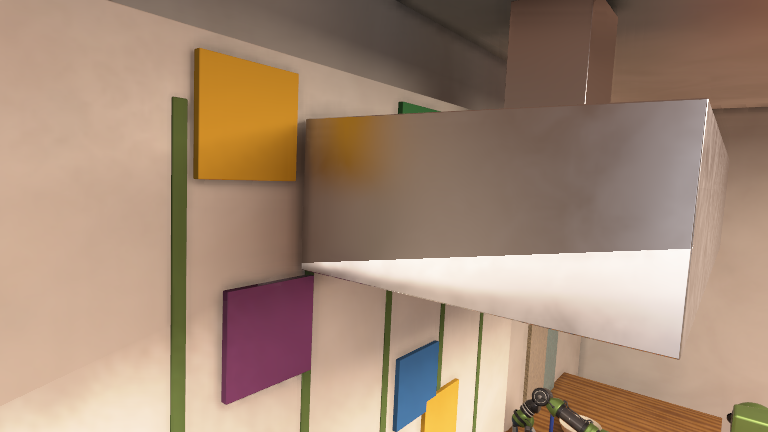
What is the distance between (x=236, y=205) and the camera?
0.711 meters

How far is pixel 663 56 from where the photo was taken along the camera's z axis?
5.464ft

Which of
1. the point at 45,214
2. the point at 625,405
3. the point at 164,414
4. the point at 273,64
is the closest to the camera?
the point at 45,214

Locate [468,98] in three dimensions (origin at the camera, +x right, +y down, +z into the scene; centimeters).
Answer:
(29.7, -41.3, 161.4)

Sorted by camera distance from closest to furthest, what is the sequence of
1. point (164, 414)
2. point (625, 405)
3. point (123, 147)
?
point (123, 147), point (164, 414), point (625, 405)

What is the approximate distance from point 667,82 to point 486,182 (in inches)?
76.69

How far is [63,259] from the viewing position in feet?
1.751

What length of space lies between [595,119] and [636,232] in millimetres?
133

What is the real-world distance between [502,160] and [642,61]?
1.514 m

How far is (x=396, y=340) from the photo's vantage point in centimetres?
109.4

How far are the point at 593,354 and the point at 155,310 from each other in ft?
10.482

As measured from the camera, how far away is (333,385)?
3.050 feet

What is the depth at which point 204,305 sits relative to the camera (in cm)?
68.3

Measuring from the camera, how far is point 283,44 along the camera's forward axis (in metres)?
0.962

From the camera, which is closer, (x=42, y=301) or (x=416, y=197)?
(x=42, y=301)

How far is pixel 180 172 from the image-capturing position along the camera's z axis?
632mm

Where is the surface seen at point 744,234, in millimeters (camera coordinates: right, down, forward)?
(2067, 106, 2635)

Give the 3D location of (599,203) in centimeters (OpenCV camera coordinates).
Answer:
(24.4, -1.4, 52.1)

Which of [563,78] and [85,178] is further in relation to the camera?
[563,78]

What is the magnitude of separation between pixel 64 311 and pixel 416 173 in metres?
0.475

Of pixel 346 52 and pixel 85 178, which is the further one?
pixel 346 52

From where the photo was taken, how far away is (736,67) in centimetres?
176.8

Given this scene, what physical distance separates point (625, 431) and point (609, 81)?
6.097ft
